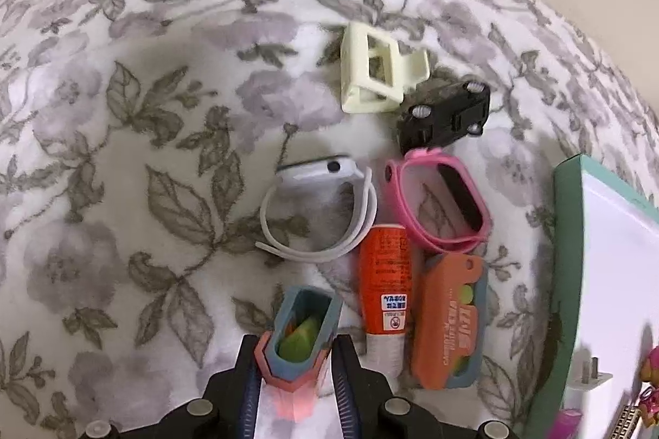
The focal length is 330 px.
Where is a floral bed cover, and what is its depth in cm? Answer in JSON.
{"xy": [78, 152], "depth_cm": 16.6}
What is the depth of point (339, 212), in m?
0.170
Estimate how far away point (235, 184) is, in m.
0.169
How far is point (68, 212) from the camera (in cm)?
16.1
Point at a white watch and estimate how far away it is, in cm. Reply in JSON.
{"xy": [335, 169], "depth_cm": 13.9}
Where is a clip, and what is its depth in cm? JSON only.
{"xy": [377, 74], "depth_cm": 16.7}
